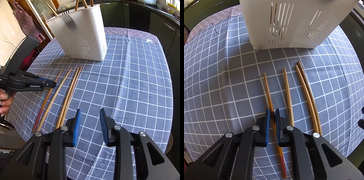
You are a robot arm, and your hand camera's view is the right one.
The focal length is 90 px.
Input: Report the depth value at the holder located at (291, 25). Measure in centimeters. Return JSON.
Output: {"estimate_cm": 8.4}
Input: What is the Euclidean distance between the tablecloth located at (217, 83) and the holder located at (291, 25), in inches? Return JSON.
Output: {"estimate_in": 5.8}
